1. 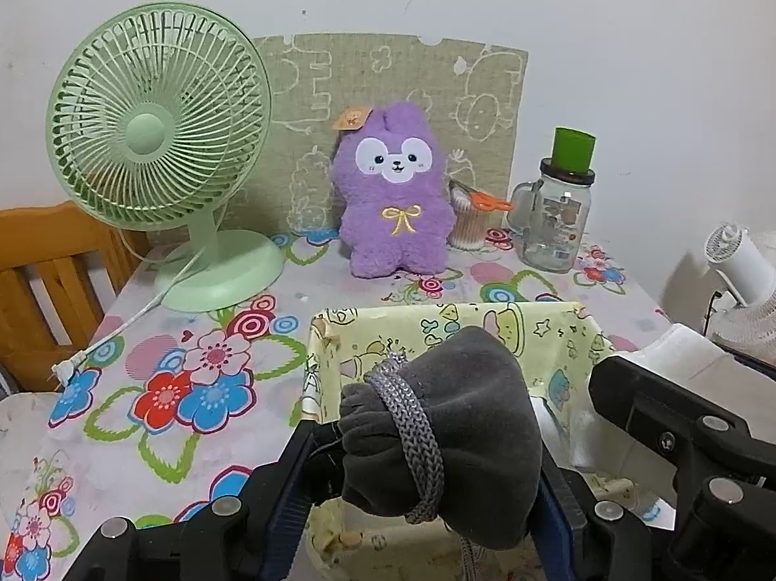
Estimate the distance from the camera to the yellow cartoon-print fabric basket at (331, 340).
0.253m
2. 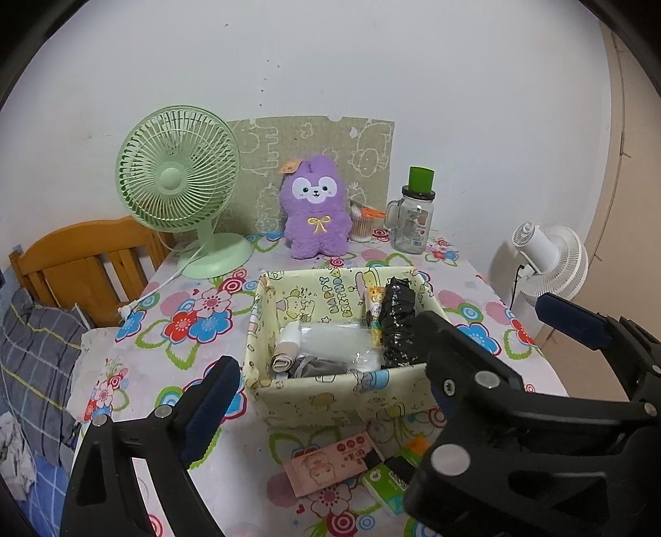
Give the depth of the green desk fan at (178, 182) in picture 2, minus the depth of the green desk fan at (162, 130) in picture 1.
0.054m
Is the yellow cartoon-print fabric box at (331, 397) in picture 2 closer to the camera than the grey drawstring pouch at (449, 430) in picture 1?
nope
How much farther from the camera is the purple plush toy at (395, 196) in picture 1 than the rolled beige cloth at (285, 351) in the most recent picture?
0.186m
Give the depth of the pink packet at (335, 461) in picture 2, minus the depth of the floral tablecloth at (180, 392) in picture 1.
-0.109m
